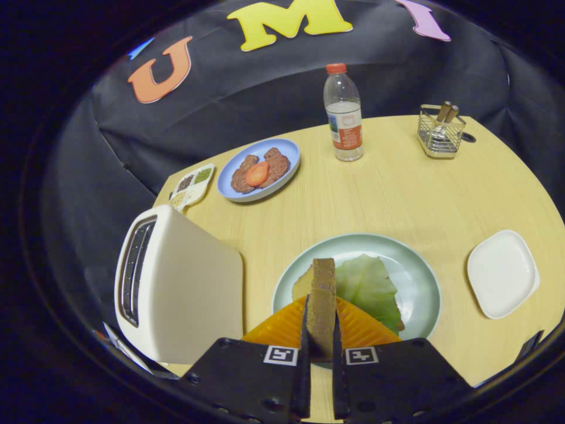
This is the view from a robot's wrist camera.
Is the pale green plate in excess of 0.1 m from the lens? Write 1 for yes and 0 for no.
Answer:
1
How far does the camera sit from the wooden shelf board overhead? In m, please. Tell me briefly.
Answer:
I can't tell, because I don't see any wooden shelf board overhead.
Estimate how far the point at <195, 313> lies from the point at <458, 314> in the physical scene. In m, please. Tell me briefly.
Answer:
0.314 m or so.
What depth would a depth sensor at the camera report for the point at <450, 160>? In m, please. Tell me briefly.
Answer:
Looks like 0.275 m.
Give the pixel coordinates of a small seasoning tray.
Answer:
<193, 185>
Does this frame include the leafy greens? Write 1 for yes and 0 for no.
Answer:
1
